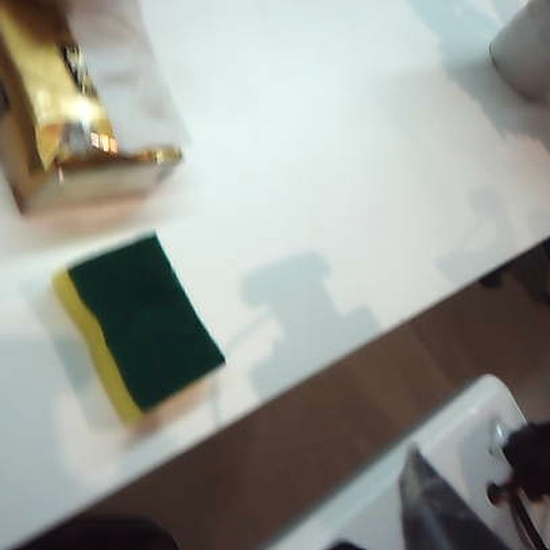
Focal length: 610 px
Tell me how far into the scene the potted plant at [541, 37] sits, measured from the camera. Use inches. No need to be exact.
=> 34 in
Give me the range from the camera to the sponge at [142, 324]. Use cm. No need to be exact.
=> 38 cm
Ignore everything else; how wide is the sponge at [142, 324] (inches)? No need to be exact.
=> 3 in
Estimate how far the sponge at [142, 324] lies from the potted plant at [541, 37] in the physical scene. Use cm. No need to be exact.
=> 76 cm
